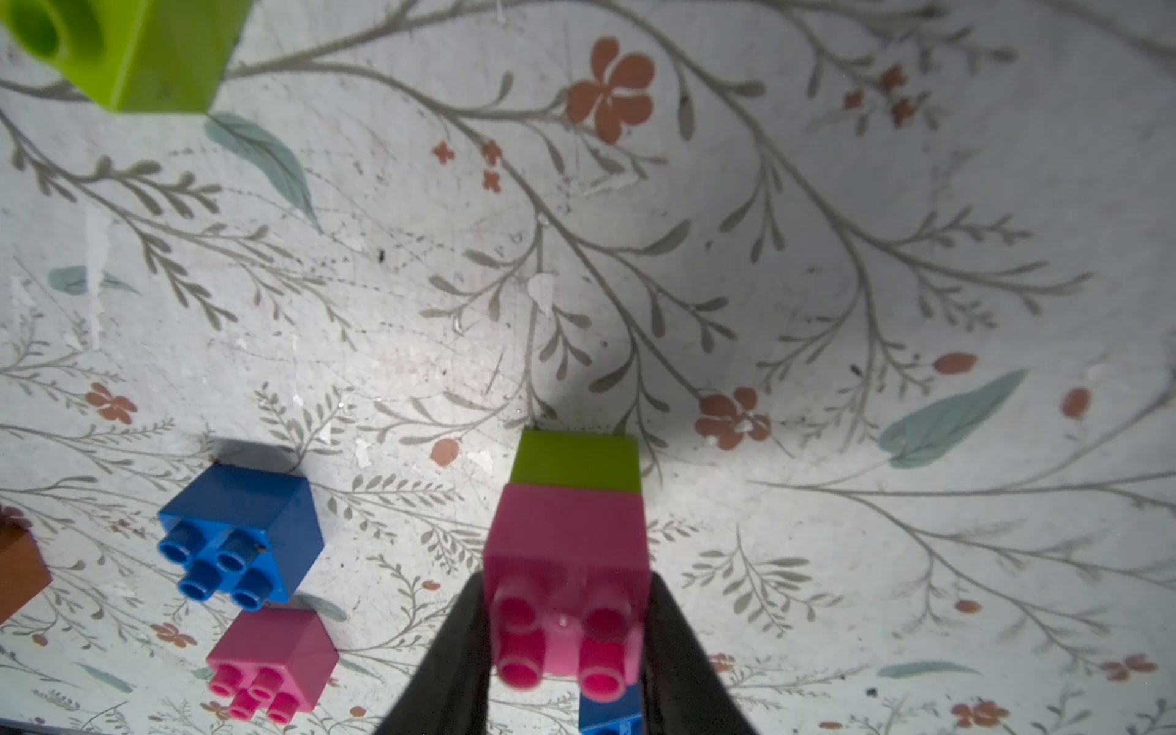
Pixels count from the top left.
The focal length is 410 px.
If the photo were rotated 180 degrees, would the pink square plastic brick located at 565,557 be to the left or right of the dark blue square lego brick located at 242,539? left
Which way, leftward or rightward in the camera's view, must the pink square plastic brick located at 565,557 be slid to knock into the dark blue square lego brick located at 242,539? leftward
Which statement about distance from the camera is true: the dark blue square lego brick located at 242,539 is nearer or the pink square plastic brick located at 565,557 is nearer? the pink square plastic brick is nearer
